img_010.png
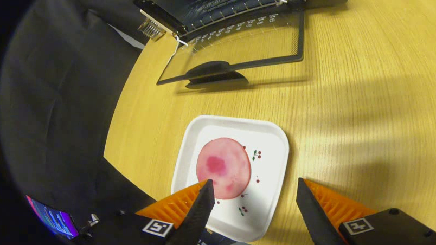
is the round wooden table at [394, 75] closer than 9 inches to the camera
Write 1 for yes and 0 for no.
1
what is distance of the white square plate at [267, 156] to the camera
6.9 inches
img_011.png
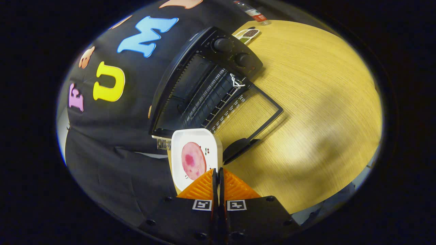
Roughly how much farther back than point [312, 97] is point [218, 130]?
5.8 inches
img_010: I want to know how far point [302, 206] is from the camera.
4.5 inches
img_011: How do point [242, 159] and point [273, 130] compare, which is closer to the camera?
Point [273, 130]
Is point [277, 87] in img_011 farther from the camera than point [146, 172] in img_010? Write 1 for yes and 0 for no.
0
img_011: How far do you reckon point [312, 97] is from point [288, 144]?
4.7 inches
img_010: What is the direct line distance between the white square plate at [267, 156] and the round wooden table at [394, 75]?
6.9 inches
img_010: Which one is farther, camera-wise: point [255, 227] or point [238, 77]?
Point [238, 77]
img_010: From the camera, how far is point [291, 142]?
6.6 inches
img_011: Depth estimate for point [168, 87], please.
7.3 inches
